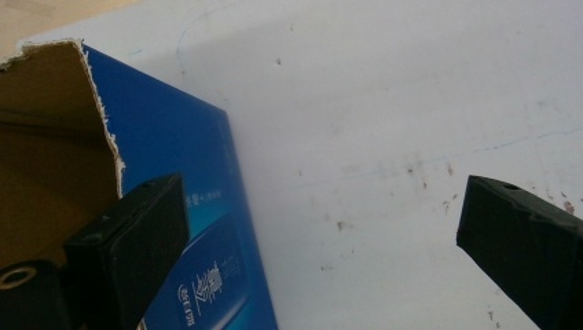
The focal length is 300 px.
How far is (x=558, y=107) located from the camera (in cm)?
23.5

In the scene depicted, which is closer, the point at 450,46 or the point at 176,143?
the point at 176,143

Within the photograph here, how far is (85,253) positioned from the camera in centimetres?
5.6

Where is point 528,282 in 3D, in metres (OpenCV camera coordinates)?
(0.053, 0.026, 0.066)

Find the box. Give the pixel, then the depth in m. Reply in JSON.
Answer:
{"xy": [173, 132], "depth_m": 0.176}

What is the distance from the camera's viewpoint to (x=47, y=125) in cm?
19.4

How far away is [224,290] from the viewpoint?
192 mm

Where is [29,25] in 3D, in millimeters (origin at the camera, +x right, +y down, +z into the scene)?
(-286, -153, 325)

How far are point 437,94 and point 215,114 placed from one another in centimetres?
18.8

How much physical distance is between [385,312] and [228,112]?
229mm

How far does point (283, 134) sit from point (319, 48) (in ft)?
0.269

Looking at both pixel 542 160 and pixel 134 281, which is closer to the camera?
pixel 134 281

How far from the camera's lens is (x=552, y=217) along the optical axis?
6.1 centimetres

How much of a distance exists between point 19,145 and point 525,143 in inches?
14.22

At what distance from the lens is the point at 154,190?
0.081m

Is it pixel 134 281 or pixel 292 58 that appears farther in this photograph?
pixel 292 58

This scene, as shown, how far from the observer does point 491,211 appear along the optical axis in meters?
0.076

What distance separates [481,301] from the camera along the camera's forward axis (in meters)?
0.248
